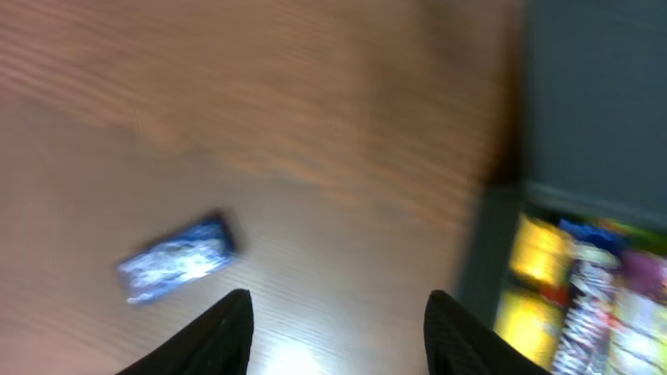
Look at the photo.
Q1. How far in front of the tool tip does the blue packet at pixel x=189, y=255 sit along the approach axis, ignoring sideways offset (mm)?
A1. 141 mm.

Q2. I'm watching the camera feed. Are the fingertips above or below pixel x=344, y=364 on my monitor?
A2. Above.

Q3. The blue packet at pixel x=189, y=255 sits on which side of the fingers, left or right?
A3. Left.

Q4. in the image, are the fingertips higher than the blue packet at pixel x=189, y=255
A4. No.

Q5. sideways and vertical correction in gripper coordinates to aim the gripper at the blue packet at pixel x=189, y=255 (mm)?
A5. 114 mm to the left; 90 mm down.

